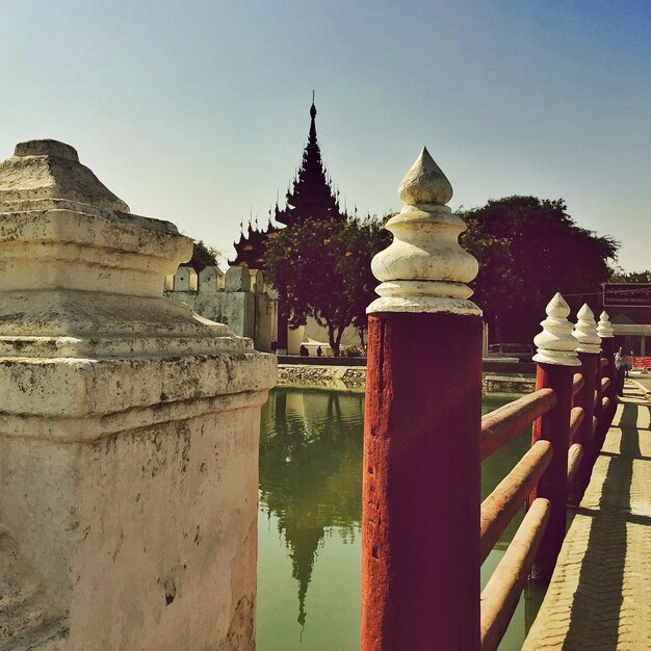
Q: Let me know the depth of the red wooden post located at [554, 424]. Measure in feet.
A: Somewhere near 16.0 ft.
Q: depth of the point at [563, 359] relative to the point at [14, 264], how much more
Measure in feet.
A: 6.0 ft.
Q: How far is the point at [151, 558] from where the picture was taken? Measure in feet.
A: About 10.1 ft from the camera.
Q: Checking: how far is the red wooden post located at [554, 424] from the point at [563, 359]? Measure in feet.
A: Roughly 1.2 ft.
Q: Length of the straight line joining the point at [14, 264] and the point at [151, 558]? Measure in feet.
A: ~3.6 ft
Q: What depth does the camera see the point at [85, 450] at? Measure in feet.
A: Depth: 9.7 ft.
